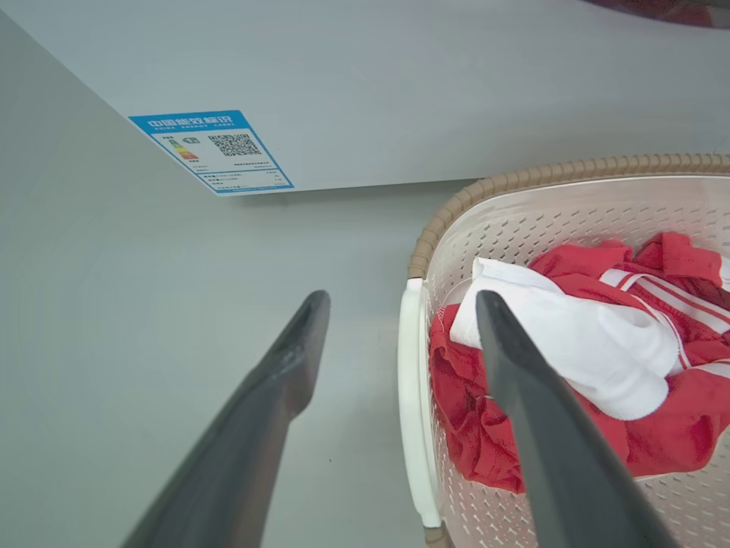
Input: Point (339, 90) vs point (338, 165): is the first one farther from the camera?
Output: no
Input: Point (10, 242) vs point (689, 458): is the first one farther from the camera?
Output: yes
Input: Point (74, 355) vs point (373, 27): is the first one farther from the camera?
Output: yes
